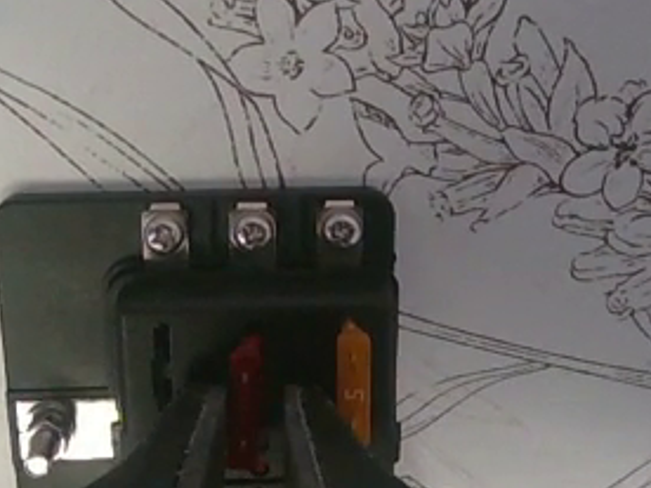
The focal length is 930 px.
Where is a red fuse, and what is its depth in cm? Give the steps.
Location: (246, 361)
Endpoints: (246, 338), (246, 470)
Size in pixels = 470 - 338 = 132 px
Real size: about 2.2 cm
Distance = focal length * real size / size in pixels = 930 * 2.2 / 132 = 15.5 cm
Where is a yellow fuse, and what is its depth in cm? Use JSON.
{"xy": [350, 338], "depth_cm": 15.2}
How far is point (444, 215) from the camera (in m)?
0.168
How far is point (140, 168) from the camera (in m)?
0.163
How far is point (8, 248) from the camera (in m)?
0.163
